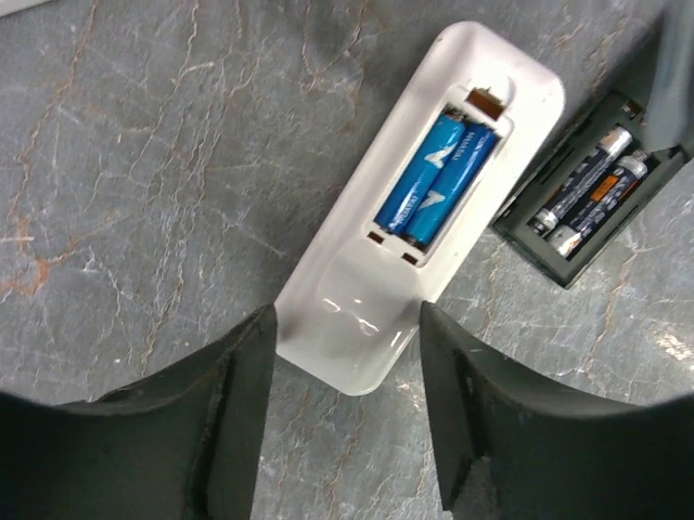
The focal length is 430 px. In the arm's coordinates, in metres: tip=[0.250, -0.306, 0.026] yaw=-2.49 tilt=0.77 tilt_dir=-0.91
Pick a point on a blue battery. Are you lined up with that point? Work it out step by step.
Blue battery: pixel (441, 140)
Where the gripper would land if lowered vertically: (347, 316)
Error right in the picture ≈ 0.031 m
Error up in the picture ≈ 0.059 m
Picture right, in the arm's axes = (cos(yaw), sin(yaw)) = (cos(-2.49), sin(-2.49)) = (-0.795, -0.606)
Picture up, in the arm's axes = (-sin(yaw), cos(yaw)) = (0.606, -0.795)
Move = error right · picture right + error up · picture up = 0.031 · (-0.795, -0.606) + 0.059 · (0.606, -0.795) = (0.011, -0.066) m
New position = tip + move = (0.250, -0.306) + (0.011, -0.066) = (0.261, -0.372) m
Length of the move = √(0.011² + (-0.066)²) = 0.067 m
Lined up (within 0.02 m)? 0.067 ≥ 0.02, so no
